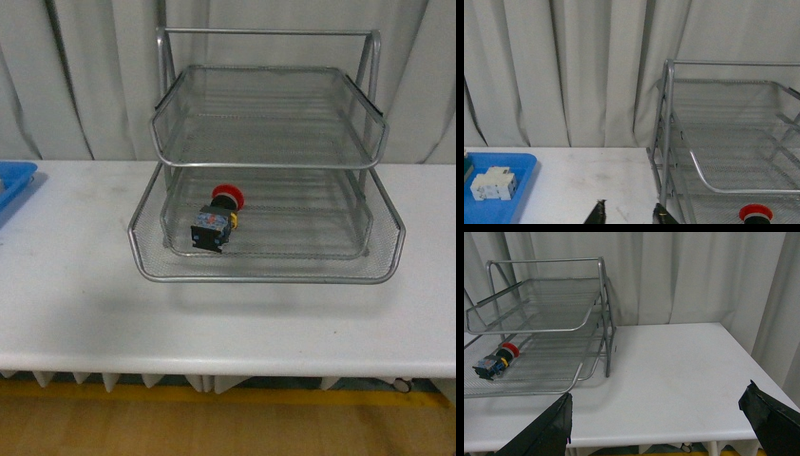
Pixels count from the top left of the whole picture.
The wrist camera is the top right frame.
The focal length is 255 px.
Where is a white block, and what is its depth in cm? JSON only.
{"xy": [492, 184], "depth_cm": 49.4}
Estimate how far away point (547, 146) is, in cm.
67.8
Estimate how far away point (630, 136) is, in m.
0.643
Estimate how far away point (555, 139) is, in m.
0.662
